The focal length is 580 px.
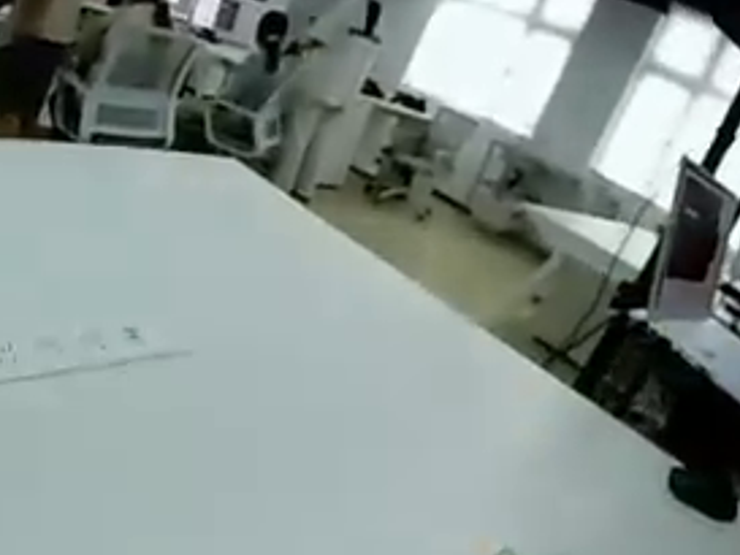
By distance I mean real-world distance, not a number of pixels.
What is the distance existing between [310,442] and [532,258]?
4.751 metres

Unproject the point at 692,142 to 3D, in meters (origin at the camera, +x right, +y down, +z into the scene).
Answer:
(2.633, -1.193, 4.157)

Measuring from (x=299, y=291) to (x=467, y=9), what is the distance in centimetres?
553.2

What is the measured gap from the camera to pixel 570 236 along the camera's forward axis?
6.814 feet

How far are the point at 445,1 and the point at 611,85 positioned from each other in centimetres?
206.0

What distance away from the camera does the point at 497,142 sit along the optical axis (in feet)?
16.319

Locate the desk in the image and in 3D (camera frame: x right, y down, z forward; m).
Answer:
(285,456), at (-0.068, 0.135, 0.424)

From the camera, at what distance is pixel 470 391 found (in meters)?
0.621

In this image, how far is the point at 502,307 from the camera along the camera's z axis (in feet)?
11.486

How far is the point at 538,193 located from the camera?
15.973 feet

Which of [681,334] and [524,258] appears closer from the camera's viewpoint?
[681,334]

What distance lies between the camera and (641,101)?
4426 millimetres

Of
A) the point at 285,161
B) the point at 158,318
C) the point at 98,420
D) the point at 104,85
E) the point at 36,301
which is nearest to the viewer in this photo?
the point at 98,420

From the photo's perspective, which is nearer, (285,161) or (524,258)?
(285,161)

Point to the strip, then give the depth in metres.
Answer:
[28, 364], 0.400 metres

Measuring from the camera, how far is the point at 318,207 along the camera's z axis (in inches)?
158.80

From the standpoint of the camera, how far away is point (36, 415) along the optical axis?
14.07 inches

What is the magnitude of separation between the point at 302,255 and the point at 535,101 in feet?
15.592

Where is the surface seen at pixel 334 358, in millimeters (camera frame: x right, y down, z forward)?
(-37, 82, 586)
